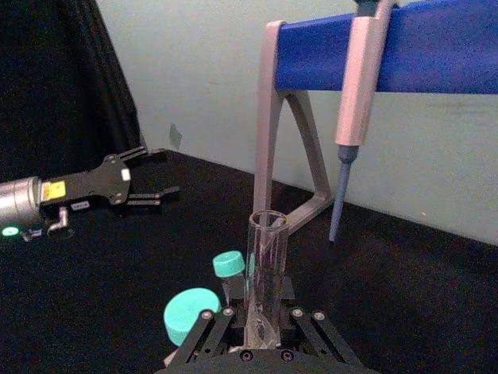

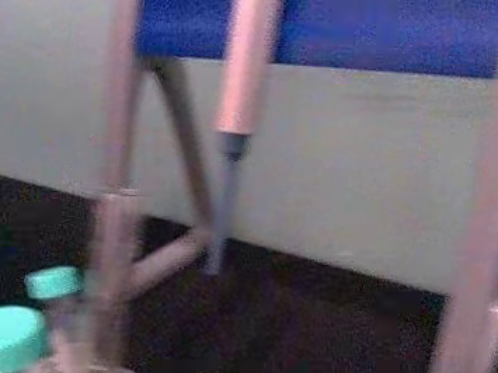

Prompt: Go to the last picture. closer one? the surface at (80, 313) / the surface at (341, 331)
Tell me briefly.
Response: It's the surface at (80, 313).

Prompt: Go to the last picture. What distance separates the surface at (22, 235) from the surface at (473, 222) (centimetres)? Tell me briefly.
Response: Roughly 47.6 centimeters.

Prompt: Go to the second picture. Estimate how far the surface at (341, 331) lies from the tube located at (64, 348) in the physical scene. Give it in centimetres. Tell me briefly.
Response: Close to 23.7 centimeters.

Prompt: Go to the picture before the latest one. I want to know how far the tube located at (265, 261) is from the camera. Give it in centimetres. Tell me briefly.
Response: 13.1 centimeters.

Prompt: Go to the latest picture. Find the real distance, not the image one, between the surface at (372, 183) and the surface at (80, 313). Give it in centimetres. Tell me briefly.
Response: I'd say 30.5 centimeters.

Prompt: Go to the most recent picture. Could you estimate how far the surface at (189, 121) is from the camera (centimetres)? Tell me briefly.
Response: Roughly 50.2 centimeters.

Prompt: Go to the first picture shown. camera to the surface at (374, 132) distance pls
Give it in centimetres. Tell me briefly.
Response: Approximately 42.4 centimeters.

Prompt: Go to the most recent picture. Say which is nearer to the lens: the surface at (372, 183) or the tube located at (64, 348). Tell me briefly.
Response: The tube located at (64, 348) is closest.

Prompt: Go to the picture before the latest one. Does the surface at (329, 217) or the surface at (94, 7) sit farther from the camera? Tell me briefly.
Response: The surface at (94, 7), it's more distant.

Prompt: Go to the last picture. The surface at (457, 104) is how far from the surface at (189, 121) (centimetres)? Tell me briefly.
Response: About 22.1 centimeters, straight-line.

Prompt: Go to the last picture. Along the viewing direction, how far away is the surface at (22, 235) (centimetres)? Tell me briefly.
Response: About 59.8 centimeters.

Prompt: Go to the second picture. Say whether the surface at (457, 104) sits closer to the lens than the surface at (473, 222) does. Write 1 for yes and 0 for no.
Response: 0

